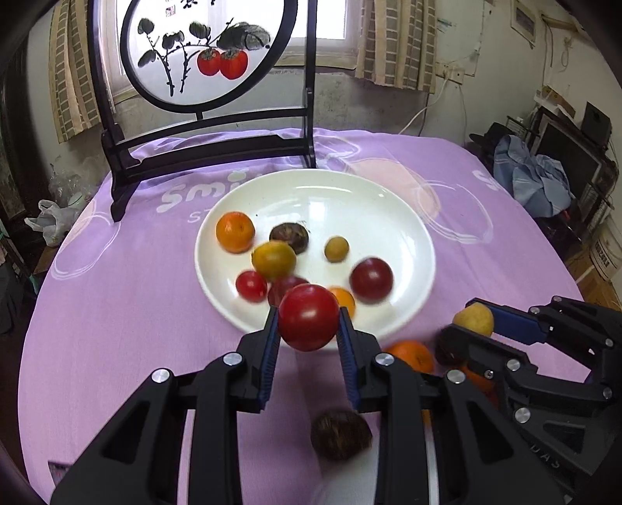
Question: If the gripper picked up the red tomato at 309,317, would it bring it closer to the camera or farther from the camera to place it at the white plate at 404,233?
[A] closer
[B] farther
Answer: B

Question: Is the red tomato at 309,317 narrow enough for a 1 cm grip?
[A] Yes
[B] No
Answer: B

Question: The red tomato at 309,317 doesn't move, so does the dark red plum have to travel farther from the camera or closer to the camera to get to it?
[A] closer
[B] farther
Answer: A

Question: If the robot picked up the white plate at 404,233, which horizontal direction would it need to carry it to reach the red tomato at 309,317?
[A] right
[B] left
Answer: B

